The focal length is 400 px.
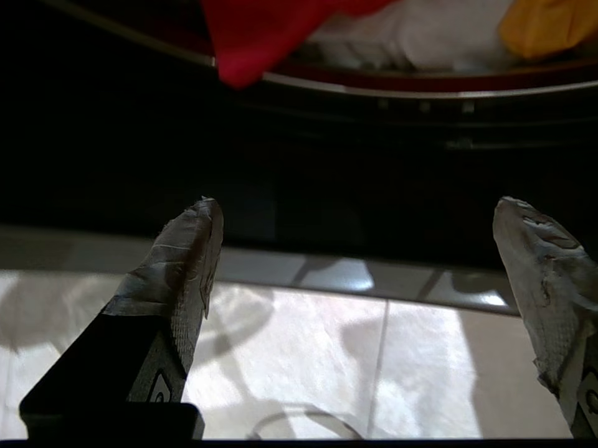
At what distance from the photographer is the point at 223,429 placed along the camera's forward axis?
0.69 m

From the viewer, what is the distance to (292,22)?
8.35 inches

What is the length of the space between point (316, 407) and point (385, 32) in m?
0.58

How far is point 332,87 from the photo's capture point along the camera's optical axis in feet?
0.78

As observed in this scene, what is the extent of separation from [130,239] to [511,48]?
239 mm

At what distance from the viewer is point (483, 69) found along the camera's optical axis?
0.23 meters

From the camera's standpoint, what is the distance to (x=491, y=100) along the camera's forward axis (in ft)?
0.73

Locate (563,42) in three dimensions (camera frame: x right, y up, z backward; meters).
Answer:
(0.148, 0.102, -0.213)

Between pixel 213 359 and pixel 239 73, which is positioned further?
pixel 213 359

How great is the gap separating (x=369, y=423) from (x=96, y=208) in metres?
0.57

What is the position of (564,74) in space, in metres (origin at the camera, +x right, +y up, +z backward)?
(0.145, 0.082, -0.208)

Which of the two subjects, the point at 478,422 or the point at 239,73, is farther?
the point at 478,422

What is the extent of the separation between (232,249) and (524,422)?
0.56m

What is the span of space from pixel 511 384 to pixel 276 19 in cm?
58.1

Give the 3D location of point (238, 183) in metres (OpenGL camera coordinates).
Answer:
(-0.034, 0.023, -0.229)

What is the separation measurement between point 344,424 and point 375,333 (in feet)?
0.51

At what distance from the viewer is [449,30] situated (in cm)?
23.5

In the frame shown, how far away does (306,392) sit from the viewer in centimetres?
64.8

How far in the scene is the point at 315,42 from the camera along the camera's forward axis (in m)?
0.24

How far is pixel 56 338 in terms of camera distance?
79.3 centimetres

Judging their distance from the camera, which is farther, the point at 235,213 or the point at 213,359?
the point at 213,359
